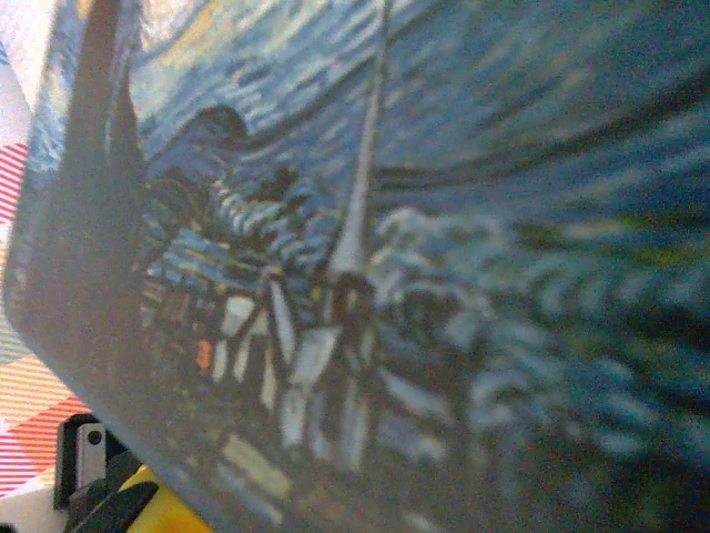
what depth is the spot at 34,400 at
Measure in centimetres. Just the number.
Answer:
60.1
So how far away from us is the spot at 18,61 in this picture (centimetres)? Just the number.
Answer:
44.9
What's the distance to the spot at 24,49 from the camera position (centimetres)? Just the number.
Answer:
42.0
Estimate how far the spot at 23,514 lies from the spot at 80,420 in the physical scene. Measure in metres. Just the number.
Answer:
0.038
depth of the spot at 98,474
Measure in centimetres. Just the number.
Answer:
17.8
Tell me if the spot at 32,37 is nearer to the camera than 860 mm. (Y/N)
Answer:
Y
